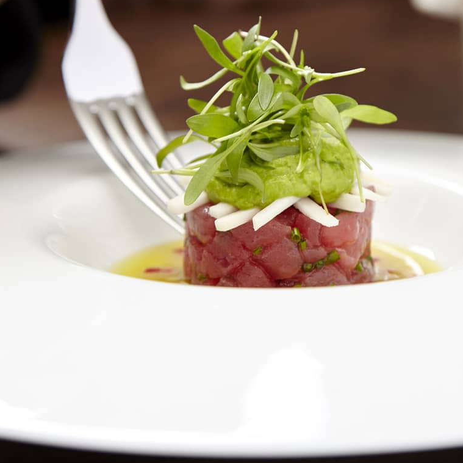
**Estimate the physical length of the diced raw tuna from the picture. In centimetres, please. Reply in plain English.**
5.7 centimetres.

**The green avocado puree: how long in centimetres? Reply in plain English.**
Best guess, 4.4 centimetres.

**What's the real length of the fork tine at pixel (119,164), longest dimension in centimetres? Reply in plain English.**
My estimate is 5.7 centimetres.

